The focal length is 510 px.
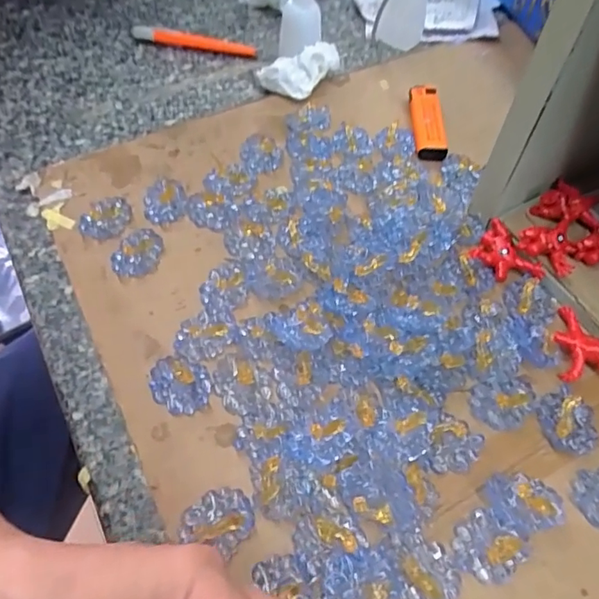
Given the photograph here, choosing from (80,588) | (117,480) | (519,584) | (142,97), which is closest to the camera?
(80,588)

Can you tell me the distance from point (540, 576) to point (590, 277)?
18.2 cm

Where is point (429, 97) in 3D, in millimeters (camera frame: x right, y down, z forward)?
(110, -170, 430)

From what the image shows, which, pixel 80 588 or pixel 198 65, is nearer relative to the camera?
pixel 80 588

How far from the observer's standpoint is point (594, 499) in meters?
0.260

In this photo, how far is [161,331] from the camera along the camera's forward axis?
312mm

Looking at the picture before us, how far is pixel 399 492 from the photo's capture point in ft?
0.793

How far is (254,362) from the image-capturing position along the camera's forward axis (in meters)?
0.298

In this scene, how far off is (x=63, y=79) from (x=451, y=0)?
1.333 feet

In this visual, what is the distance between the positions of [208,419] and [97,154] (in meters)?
0.233

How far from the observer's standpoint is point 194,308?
32.2cm

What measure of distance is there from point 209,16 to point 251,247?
320 mm

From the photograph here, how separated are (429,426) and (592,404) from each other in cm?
10.3

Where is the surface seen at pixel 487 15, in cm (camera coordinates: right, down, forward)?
(19.6, -29.7, 53.2)

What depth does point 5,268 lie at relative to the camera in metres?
1.138

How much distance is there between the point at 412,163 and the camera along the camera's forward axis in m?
0.393

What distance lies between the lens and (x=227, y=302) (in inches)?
12.72

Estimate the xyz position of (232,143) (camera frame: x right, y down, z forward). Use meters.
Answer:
(-0.053, -0.124, 0.404)

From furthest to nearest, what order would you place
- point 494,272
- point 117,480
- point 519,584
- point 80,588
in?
1. point 494,272
2. point 117,480
3. point 519,584
4. point 80,588

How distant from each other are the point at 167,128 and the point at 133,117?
38mm

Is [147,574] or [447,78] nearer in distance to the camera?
[147,574]

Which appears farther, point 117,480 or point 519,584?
point 117,480

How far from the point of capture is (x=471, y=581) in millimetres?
237
